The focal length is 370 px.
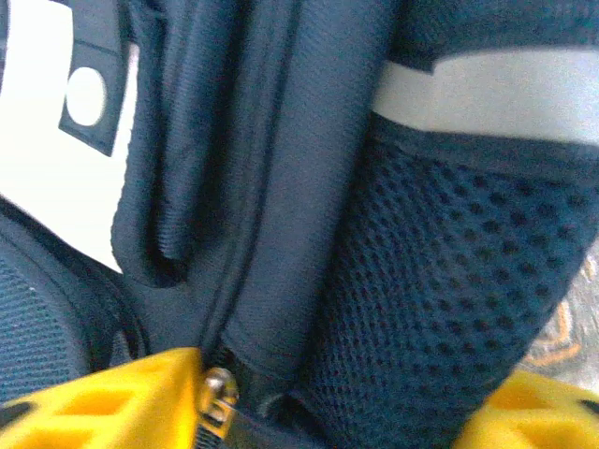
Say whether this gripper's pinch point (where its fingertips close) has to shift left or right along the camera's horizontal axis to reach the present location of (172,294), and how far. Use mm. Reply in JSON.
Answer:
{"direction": "left", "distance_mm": 39}

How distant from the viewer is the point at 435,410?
6.1 cm

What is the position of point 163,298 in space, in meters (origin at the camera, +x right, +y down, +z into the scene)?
(-0.041, 0.022, 0.109)

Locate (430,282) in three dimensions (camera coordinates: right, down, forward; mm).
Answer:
(22, 10, 62)

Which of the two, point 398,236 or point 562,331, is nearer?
point 398,236

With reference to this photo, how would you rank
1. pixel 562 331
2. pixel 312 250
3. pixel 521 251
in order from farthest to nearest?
pixel 562 331 > pixel 312 250 > pixel 521 251

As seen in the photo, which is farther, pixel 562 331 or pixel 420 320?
pixel 562 331

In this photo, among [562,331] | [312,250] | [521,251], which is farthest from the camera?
[562,331]

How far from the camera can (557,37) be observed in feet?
0.15

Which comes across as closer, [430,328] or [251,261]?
[430,328]

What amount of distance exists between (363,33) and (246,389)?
8.2cm

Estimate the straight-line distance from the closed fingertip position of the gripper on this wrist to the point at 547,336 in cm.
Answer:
6.6

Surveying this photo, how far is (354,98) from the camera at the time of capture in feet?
0.23

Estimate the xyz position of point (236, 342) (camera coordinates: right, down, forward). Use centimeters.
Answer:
(-1.5, 2.8, 8.5)

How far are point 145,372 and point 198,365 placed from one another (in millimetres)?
20

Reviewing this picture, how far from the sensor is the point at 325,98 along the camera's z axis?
7.1 cm

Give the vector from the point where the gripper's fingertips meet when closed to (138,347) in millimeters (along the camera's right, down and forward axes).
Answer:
(-54, 4, 24)

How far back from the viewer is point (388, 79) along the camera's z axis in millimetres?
68

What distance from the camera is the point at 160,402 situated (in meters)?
0.07

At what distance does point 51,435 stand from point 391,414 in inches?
2.27

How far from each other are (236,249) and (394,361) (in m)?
0.04

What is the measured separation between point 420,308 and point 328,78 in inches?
1.80

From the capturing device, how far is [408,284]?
0.07m

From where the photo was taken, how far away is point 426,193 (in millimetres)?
63

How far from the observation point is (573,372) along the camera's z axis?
9.7 cm
